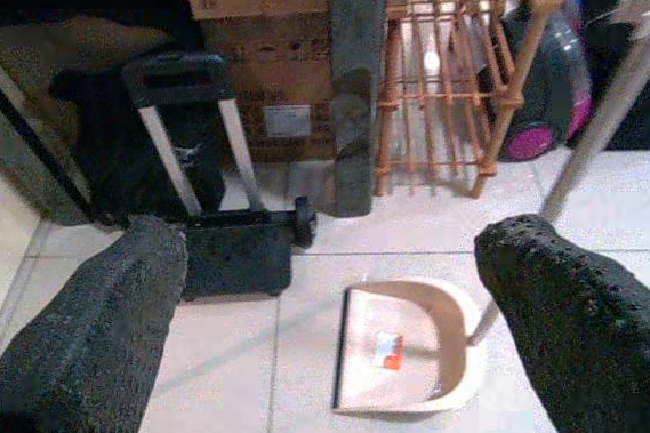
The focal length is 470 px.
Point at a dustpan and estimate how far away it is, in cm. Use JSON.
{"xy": [408, 361], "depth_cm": 81.5}
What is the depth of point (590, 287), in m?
0.071
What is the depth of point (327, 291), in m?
0.916
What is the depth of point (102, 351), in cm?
6.7
